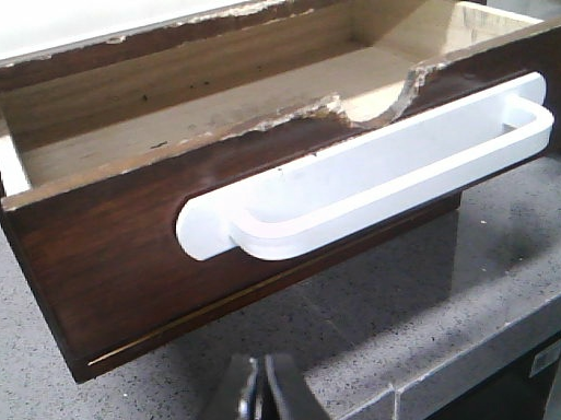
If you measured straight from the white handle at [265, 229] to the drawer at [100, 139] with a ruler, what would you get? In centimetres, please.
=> They're about 21.8 centimetres apart.
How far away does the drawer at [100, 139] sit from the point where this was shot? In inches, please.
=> I'd estimate 15.2 inches.
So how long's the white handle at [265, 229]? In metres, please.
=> close to 0.184 metres
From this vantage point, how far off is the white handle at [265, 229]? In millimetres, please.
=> Close to 213 millimetres.
